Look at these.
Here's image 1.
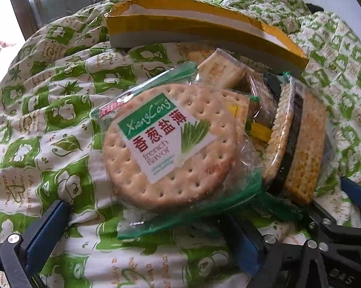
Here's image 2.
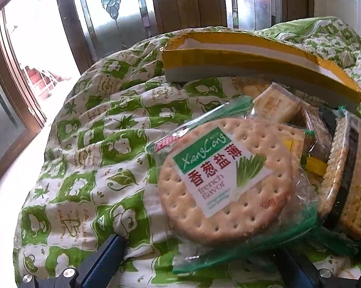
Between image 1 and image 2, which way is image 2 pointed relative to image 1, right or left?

Left

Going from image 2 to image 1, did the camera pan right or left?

Right

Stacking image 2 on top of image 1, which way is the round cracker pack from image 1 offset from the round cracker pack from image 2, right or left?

Left

